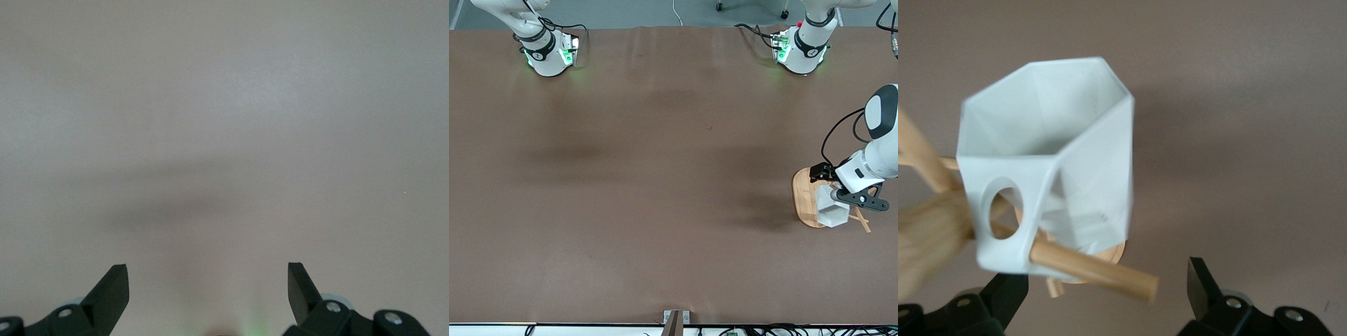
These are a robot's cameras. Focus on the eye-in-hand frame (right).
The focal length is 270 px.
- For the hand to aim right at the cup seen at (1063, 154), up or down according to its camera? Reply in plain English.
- In the camera picture, the vertical way to aim at the cup seen at (1063, 154) is up.
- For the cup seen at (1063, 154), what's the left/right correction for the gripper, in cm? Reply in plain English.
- The left/right displacement of the cup seen at (1063, 154) relative to the tool tip is 1.3 cm left.
